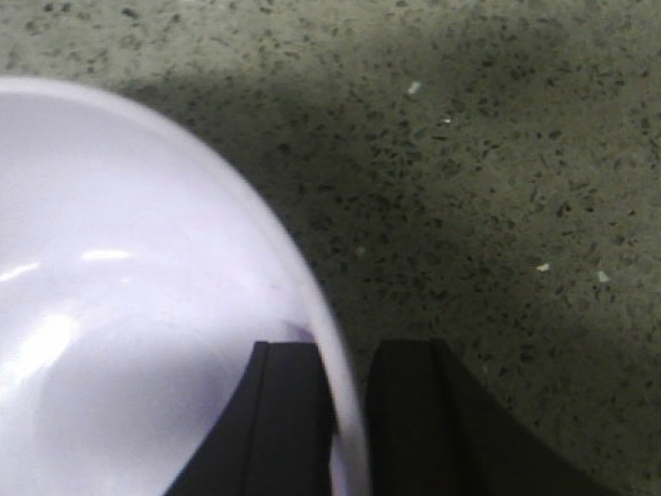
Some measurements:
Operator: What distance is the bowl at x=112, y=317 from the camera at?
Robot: It's 6.2in away.
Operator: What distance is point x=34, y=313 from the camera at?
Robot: It's 6.2in away.
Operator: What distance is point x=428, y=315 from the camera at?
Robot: It's 6.0in away.
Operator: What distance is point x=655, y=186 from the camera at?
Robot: It's 5.9in away.
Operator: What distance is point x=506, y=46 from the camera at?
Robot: It's 6.0in away.
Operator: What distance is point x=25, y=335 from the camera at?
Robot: It's 6.2in away.
